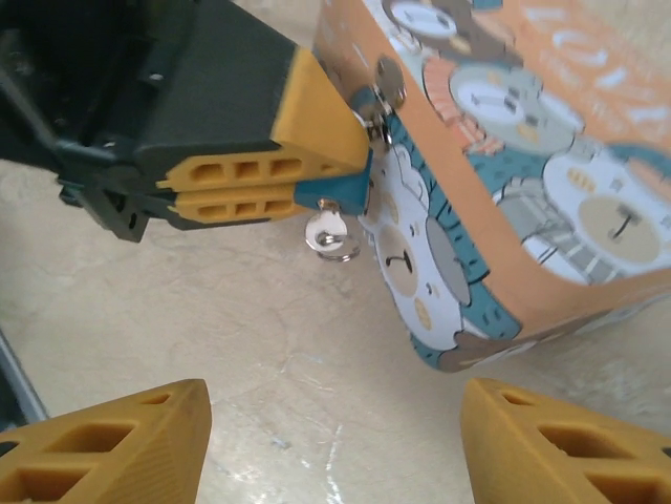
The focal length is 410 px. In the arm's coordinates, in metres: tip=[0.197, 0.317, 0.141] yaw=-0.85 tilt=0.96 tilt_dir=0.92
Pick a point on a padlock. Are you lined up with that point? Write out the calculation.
Padlock: pixel (344, 191)
Going straight down, the gripper lands at: (408, 429)
Offset right in the image ≈ -0.002 m
Offset up in the image ≈ 0.069 m
Image right, in the arm's axes = (cos(yaw), sin(yaw)) = (cos(-0.85), sin(-0.85)) = (0.660, -0.751)
Image up, in the arm's axes = (-sin(yaw), cos(yaw)) = (0.751, 0.660)
Move = offset right * image right + offset up * image up = -0.002 * (0.660, -0.751) + 0.069 * (0.751, 0.660) = (0.050, 0.047) m
Target = tip + move = (0.197, 0.317) + (0.050, 0.047) = (0.247, 0.364) m
Length of the move = sqrt(0.050^2 + 0.047^2) = 0.069 m
Lined up (within 0.02 m)? 0.069 >= 0.02, so no
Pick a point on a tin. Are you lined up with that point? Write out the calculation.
Tin: pixel (545, 156)
Going straight down, the gripper lands at: (408, 429)
Offset right in the image ≈ 0.059 m
Offset up in the image ≈ 0.066 m
Image right, in the arm's axes = (cos(yaw), sin(yaw)) = (cos(-0.85), sin(-0.85)) = (0.660, -0.751)
Image up, in the arm's axes = (-sin(yaw), cos(yaw)) = (0.751, 0.660)
Move = offset right * image right + offset up * image up = 0.059 * (0.660, -0.751) + 0.066 * (0.751, 0.660) = (0.089, -0.001) m
Target = tip + move = (0.197, 0.317) + (0.089, -0.001) = (0.286, 0.316) m
Length of the move = sqrt(0.089^2 + (-0.001)^2) = 0.089 m
Lined up (within 0.02 m)? 0.089 >= 0.02, so no
